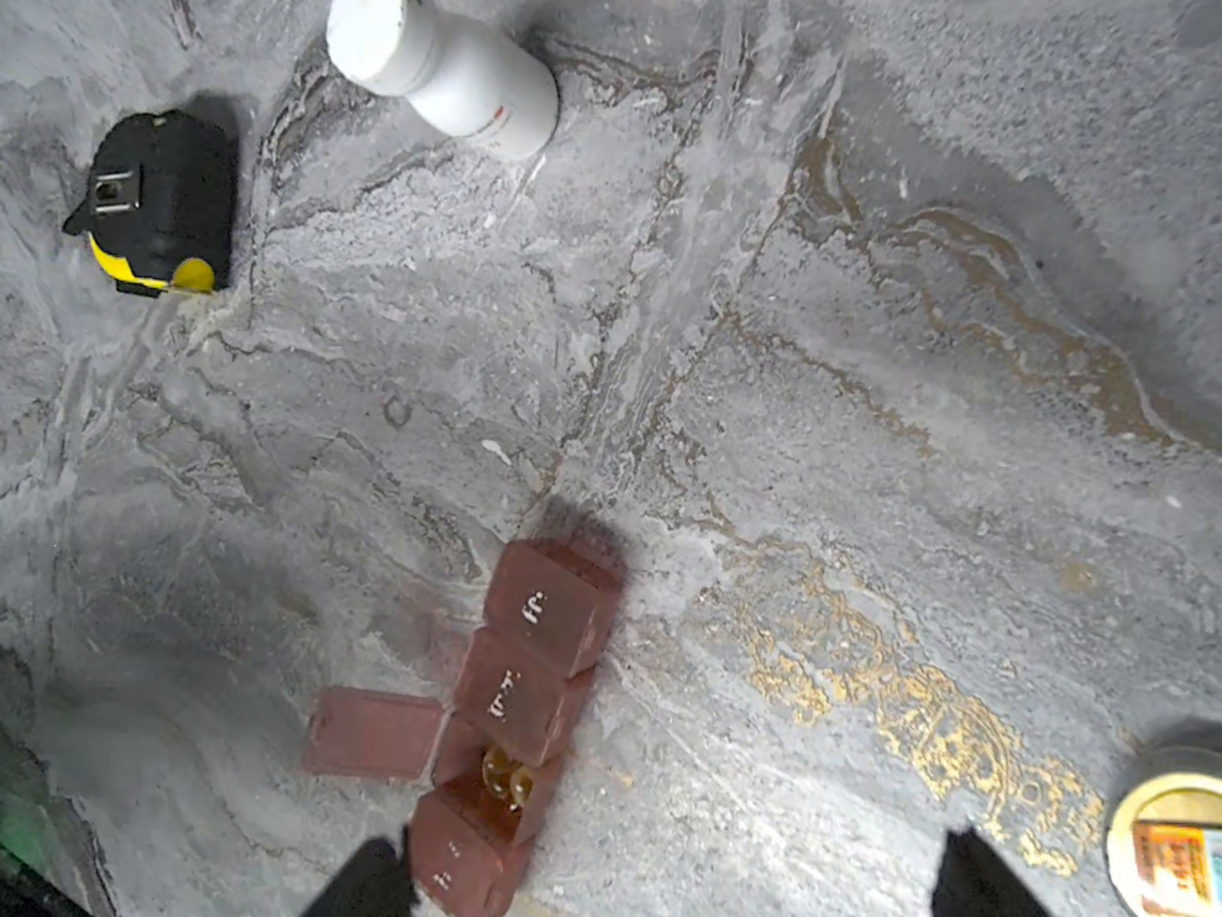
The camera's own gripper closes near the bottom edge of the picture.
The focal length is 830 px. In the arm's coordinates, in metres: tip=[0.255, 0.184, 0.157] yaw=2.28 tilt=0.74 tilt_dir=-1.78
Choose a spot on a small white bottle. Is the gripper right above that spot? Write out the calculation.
Small white bottle: pixel (420, 54)
Spot straight below the gripper: (929, 663)
Offset right in the picture ≈ -0.123 m
Offset up in the picture ≈ 0.159 m
Picture right, in the arm's axes = (cos(yaw), sin(yaw)) = (cos(2.28), sin(2.28)) = (-0.651, 0.759)
Picture up, in the arm's axes = (-sin(yaw), cos(yaw)) = (-0.759, -0.651)
Move = offset right · picture right + offset up · picture up = -0.123 · (-0.651, 0.759) + 0.159 · (-0.759, -0.651) = (-0.041, -0.197) m
Target = tip + move = (0.255, 0.184) + (-0.041, -0.197) = (0.214, -0.013) m
Distance to move = √((-0.041)² + (-0.197)²) = 0.201 m
Lined up (within 0.02 m)? 0.201 ≥ 0.02, so no
